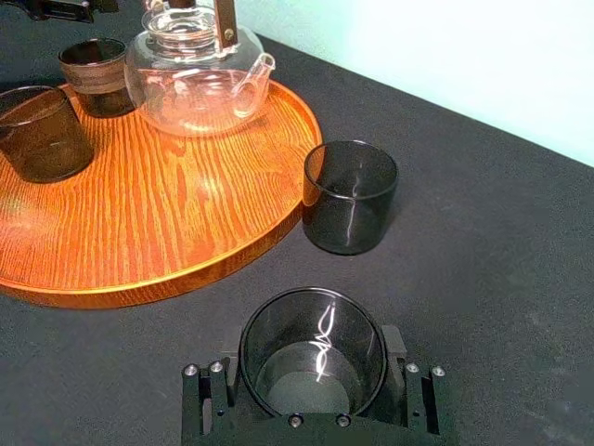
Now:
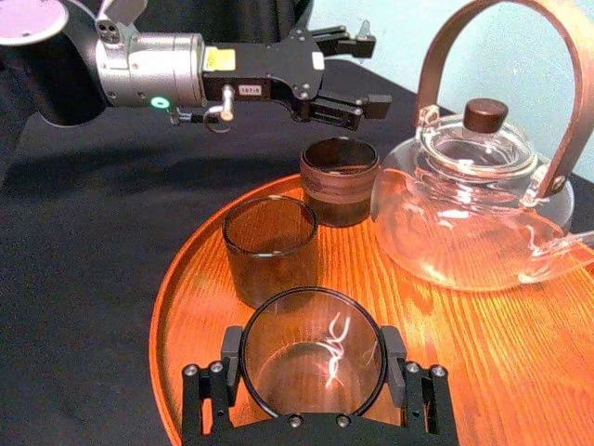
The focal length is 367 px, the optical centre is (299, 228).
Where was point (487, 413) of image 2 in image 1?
[214, 197]
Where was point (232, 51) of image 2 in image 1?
out of view
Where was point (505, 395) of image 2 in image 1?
[227, 186]
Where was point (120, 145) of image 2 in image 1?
out of view
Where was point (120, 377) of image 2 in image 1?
out of view
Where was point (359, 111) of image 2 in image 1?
[86, 3]
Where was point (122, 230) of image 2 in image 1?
out of view
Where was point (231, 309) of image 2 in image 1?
[16, 187]
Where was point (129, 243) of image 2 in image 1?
out of view
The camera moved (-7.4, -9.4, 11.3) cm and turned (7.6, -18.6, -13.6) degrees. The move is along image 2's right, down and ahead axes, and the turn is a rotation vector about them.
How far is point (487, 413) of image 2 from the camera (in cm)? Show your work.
Match in image 1: (214, 197)
Lens distortion: small
With the camera's turn undone = (214, 197) rotated by (-7.6, 18.6, 13.6) degrees = (338, 241)
Parallax in y = 241 - 413 = -172 px
Pixels from centre = 241 - 228 = 13 px
Depth = (focal length · move down - pixels from centre · move ahead) / parallax = (367 · (-9.4) - 13 · 11.3) / (-172) = (-3449.8 - 146.9) / (-172) = -3596.7 / (-172) = 20.9 cm
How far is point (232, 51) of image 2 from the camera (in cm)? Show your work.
Match in image 1: out of view, so can't triangulate
Depth by eye ≈ 30.5 cm
